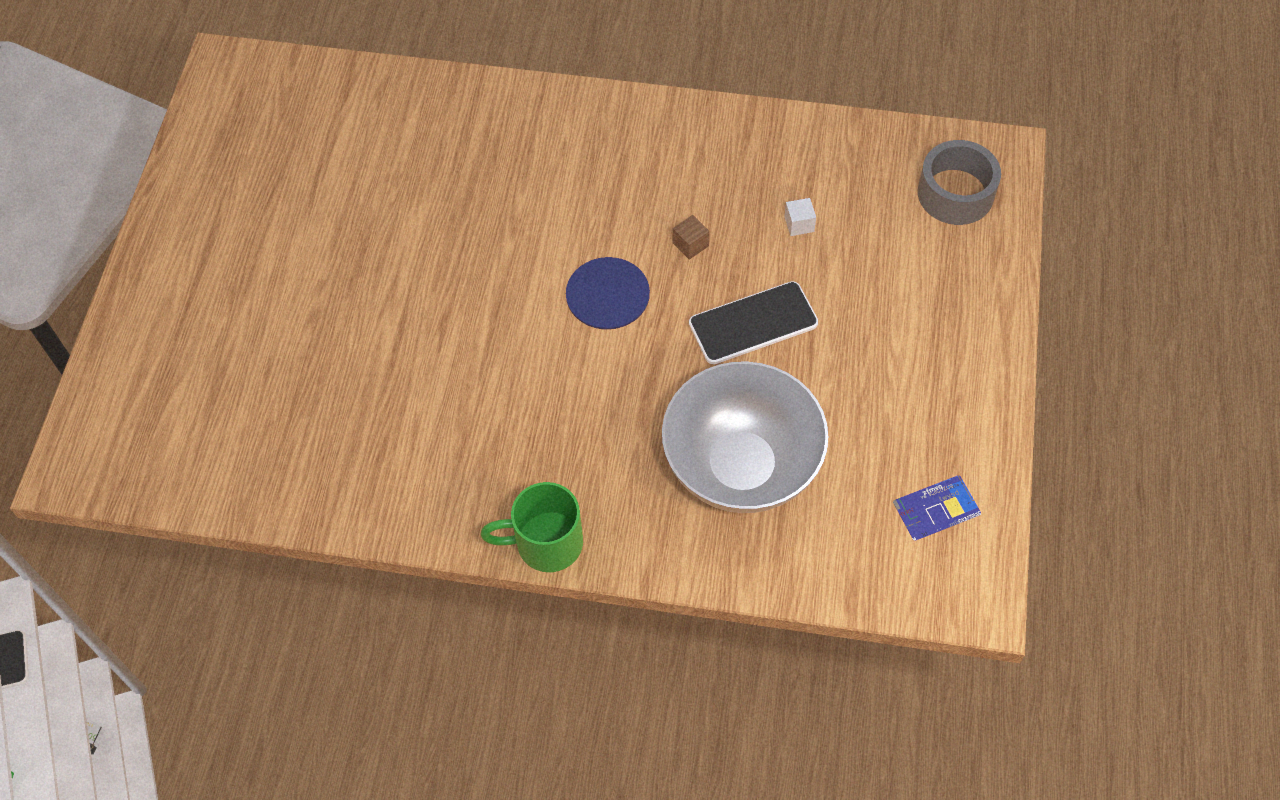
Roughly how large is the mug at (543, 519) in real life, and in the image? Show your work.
Physical size ≈ 9.0 cm
Endpoints: (522, 557), (562, 486)
Size in the image = √((562 - 522)² + (557 - 486)²) = 81 px
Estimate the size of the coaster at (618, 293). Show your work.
Physical size ≈ 10.2 cm
Endpoints: (566, 293), (649, 293)
Size in the image = 649 - 566 = 83 px
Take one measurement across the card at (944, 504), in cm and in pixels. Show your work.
Physical size ≈ 8.4 cm
Endpoints: (903, 520), (970, 494)
Size in the image = √((970 - 903)² + (520 - 494)²) = 72 px
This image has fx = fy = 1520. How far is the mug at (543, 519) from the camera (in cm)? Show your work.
Depth = focal length × physical size / size in the image = 1520 × 9.0 / 81 = 168.9 cm
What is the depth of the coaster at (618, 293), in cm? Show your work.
Depth = focal length × physical size / size in the image = 1520 × 10.2 / 83 = 186.8 cm
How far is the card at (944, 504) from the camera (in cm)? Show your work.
Depth = focal length × physical size / size in the image = 1520 × 8.4 / 72 = 177.3 cm
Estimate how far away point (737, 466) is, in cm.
174.6
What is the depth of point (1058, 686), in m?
2.439
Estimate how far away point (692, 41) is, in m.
3.106
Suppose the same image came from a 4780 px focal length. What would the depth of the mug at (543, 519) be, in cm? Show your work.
Depth = focal length × physical size / size in the image = 4780 × 9.0 / 81 = 531.1 cm
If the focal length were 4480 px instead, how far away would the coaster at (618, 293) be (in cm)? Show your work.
Depth = focal length × physical size / size in the image = 4480 × 10.2 / 83 = 550.6 cm
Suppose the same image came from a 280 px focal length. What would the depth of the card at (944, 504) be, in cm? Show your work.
Depth = focal length × physical size / size in the image = 280 × 8.4 / 72 = 32.7 cm
